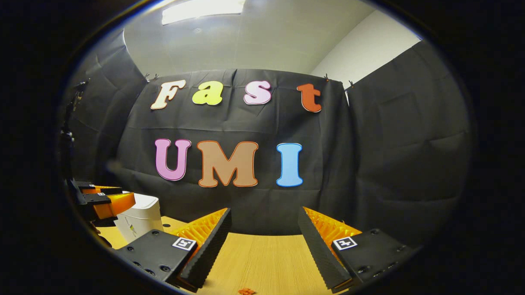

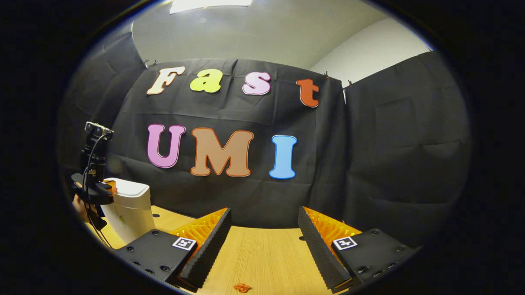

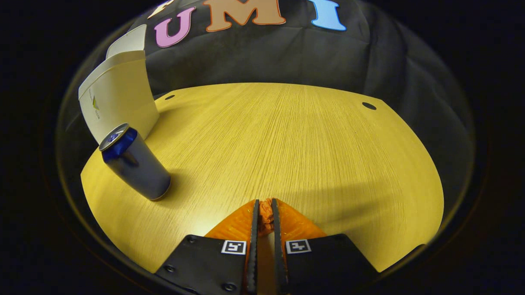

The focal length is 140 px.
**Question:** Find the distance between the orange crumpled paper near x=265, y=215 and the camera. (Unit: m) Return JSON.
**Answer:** {"estimate_m": 0.119}

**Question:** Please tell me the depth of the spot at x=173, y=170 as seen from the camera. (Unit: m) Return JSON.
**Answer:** {"estimate_m": 0.199}

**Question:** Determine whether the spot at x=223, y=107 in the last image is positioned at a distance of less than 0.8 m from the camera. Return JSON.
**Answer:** {"estimate": true}

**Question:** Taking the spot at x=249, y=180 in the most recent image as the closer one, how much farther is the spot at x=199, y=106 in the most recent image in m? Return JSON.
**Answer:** {"estimate_m": 0.216}

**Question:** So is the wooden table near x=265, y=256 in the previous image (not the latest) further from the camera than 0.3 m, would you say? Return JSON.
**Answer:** {"estimate": true}

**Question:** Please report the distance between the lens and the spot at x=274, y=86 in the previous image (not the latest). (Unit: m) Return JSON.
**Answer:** {"estimate_m": 0.961}

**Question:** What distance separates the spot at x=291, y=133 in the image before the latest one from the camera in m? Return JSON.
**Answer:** {"estimate_m": 0.888}

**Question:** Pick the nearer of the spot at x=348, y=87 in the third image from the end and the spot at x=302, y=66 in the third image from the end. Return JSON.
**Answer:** {"estimate": "spot at x=348, y=87 in the third image from the end"}

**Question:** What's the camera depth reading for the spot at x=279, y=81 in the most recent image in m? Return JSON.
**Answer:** {"estimate_m": 0.611}

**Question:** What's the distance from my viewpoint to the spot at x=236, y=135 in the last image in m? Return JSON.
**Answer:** {"estimate_m": 0.263}

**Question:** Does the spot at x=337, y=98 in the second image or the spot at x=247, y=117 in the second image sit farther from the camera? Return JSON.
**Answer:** {"estimate": "spot at x=337, y=98 in the second image"}

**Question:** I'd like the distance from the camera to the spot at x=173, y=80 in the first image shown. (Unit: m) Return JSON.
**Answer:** {"estimate_m": 0.865}

